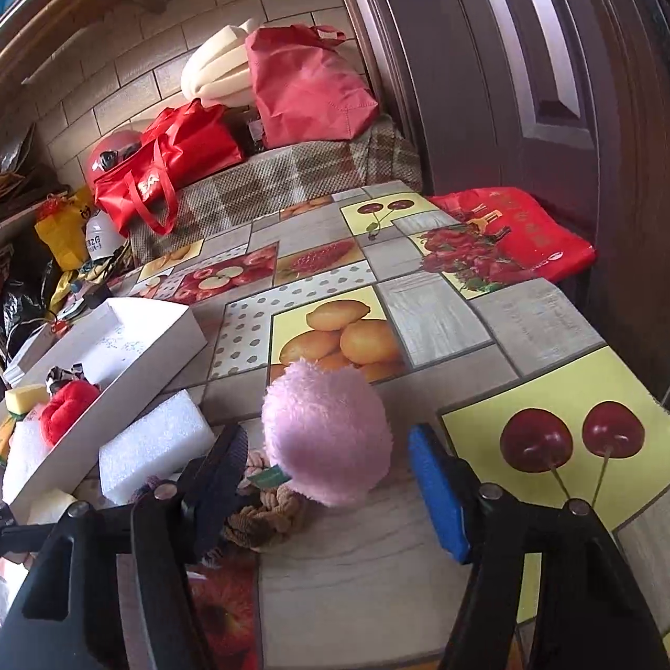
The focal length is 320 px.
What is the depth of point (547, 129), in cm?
37.5
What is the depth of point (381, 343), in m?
0.225
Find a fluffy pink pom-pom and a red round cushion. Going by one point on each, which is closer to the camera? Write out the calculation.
Fluffy pink pom-pom: at (327, 429), depth ≈ 12.4 cm
Red round cushion: at (76, 396), depth ≈ 20.2 cm
Depths: 12.4 < 20.2
Answer: fluffy pink pom-pom
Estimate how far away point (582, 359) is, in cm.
15.3
